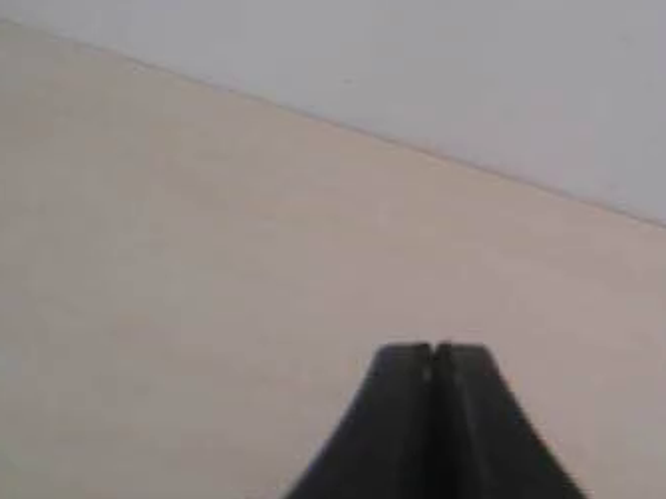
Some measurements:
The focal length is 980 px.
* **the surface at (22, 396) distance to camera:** 41 centimeters
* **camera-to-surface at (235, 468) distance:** 40 centimeters
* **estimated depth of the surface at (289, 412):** 43 centimeters
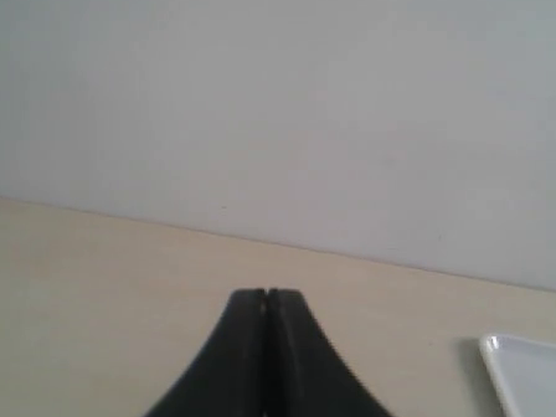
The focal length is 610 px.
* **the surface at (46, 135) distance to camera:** 67 centimeters
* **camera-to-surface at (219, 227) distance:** 71 centimeters
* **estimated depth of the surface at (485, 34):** 60 centimeters
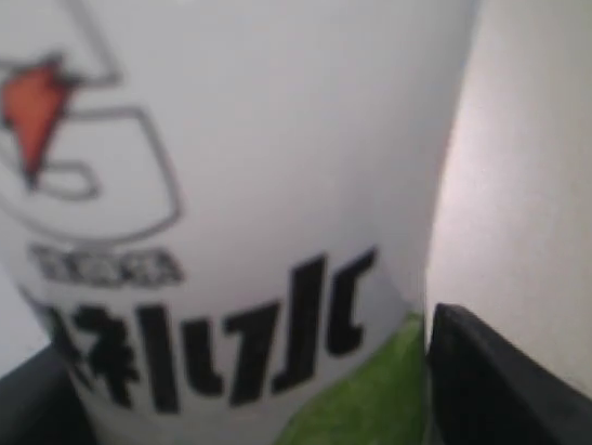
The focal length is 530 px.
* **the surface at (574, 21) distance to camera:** 36 centimeters
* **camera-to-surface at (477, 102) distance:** 28 centimeters
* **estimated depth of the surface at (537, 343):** 16 centimeters
